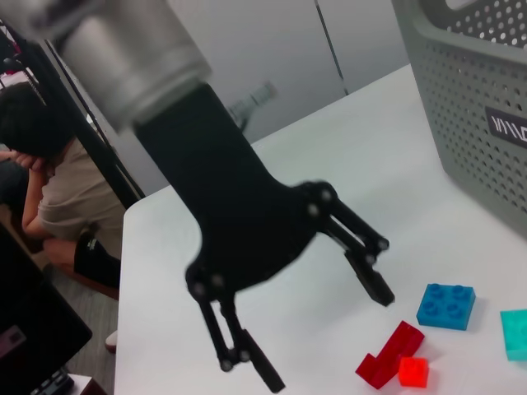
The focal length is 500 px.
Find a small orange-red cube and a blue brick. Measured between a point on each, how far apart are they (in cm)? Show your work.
Small orange-red cube: pixel (412, 372), depth ≈ 31.3 cm
Blue brick: pixel (445, 306), depth ≈ 33.9 cm
Offset in the image plane ≈ 4.6 cm
Depth offset = 33.9 - 31.3 = 2.6 cm
Straight-line distance = sqrt(offset in the image plane^2 + depth offset^2) = sqrt(4.6^2 + 2.6^2) = 5.3 cm
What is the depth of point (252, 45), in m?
0.780
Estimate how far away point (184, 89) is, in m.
0.245
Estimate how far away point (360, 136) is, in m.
0.610
